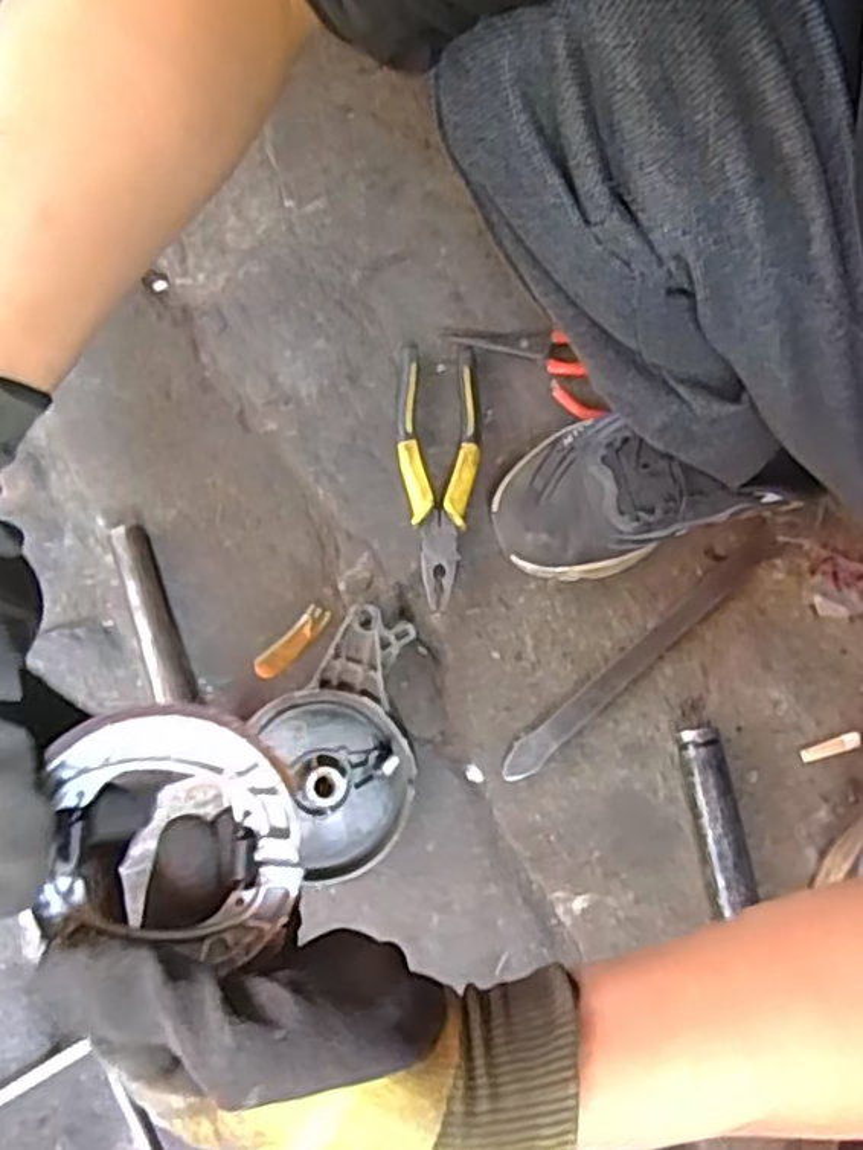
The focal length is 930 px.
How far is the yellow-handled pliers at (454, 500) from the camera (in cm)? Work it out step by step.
Edge pixels: (409, 347), (438, 613)
Physical size parallel to the image plane ~ 19.5 cm
Apparent size = sqrt((438 - 409)**2 + (613 - 347)**2) = 268 px
Distance = focal length * physical size / apparent size = 930 * 19.5 / 268 = 67.7 cm
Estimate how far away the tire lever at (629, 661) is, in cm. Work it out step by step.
Edge pixels: (502, 778), (772, 535)
Physical size parallel to the image plane ~ 25.8 cm
Apparent size = sqrt((772 - 502)**2 + (778 - 535)**2) = 363 px
Distance = focal length * physical size / apparent size = 930 * 25.8 / 363 = 66.1 cm
